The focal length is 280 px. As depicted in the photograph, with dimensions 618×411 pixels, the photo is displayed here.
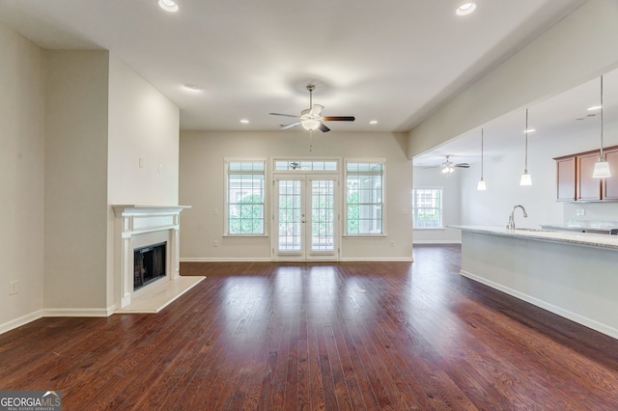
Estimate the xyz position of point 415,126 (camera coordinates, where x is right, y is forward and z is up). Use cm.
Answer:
(238, 629, 175)

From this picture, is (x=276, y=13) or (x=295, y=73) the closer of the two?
(x=276, y=13)

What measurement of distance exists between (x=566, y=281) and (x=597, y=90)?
105 inches

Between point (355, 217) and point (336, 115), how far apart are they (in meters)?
2.44

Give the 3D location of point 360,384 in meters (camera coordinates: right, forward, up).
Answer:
(0.37, 2.01, -1.28)

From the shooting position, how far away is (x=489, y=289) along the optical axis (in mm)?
4367

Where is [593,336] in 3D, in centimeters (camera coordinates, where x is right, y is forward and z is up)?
(280, 278, -129)

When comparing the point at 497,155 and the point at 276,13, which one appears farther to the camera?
the point at 497,155

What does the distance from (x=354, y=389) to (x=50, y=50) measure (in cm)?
472

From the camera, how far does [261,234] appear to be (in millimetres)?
6547

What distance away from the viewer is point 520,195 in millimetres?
7887

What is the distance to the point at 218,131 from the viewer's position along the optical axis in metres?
6.58

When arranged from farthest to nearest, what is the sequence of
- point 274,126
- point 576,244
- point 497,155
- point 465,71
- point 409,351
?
point 497,155
point 274,126
point 465,71
point 576,244
point 409,351

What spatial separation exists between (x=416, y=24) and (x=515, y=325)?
3.29 meters

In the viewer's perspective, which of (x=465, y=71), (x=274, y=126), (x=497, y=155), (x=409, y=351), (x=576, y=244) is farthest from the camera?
(x=497, y=155)

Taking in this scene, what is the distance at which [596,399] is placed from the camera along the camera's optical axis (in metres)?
1.85

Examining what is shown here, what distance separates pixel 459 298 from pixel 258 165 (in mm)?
4802

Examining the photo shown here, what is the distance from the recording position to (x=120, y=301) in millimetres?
3428

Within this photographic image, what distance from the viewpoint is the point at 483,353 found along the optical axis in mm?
2438

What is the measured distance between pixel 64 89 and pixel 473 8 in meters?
4.41

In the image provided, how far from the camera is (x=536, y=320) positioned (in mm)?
3170

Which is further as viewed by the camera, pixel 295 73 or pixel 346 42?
pixel 295 73

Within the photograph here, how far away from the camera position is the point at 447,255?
7.66 m
